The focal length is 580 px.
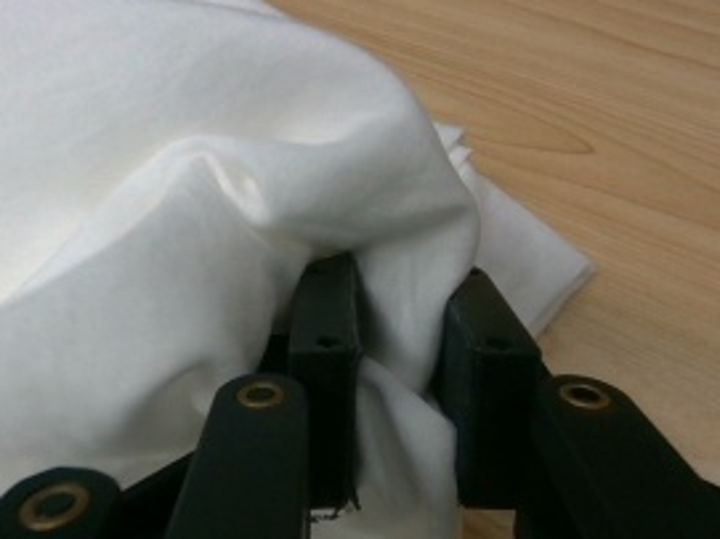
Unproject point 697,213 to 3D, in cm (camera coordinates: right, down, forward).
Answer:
(8.9, -1.5, 15.7)

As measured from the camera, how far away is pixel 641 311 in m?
0.144

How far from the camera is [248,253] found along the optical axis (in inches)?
3.88

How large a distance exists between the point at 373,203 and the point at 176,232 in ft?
0.118

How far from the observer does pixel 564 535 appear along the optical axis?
64mm

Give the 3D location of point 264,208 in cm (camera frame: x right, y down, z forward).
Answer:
(-1.7, -1.1, 9.9)

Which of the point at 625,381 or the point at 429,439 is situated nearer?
the point at 429,439

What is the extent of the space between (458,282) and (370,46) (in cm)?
13.9

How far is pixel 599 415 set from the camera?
70 millimetres

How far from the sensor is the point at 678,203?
0.159 metres

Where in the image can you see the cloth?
[35,163]

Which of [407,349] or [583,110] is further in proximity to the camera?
[583,110]

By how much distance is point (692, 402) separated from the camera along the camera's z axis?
131 mm

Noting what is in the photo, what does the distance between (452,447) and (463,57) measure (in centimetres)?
15.3

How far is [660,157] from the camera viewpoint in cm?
16.8

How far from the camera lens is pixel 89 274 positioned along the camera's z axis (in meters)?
0.108

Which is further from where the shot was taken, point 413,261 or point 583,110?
point 583,110

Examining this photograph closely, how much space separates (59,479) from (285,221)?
0.053 meters
